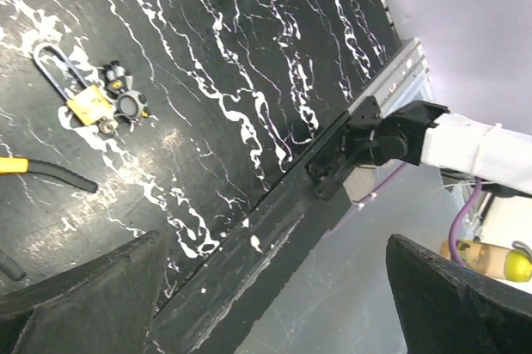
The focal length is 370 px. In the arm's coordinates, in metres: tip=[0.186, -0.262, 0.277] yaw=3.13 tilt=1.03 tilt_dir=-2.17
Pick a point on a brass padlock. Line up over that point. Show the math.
Brass padlock: at (90, 105)
Going straight down, the gripper lands at: (81, 196)
Error right in the picture ≈ 0.009 m
Error up in the picture ≈ 0.084 m
Picture right, in the arm's axes = (cos(yaw), sin(yaw)) = (cos(3.13), sin(3.13)) = (-1.000, 0.012)
Picture up, in the arm's axes = (-sin(yaw), cos(yaw)) = (-0.012, -1.000)
Move = error right × picture right + error up × picture up = 0.009 × (-1.000, 0.012) + 0.084 × (-0.012, -1.000) = (-0.010, -0.084) m
Goal = tip + move = (0.186, -0.262) + (-0.010, -0.084) = (0.176, -0.346) m
Distance to move = √((-0.010)² + (-0.084)²) = 0.085 m
Lined up to begin with (within 0.02 m)? 0.085 ≥ 0.02, so no
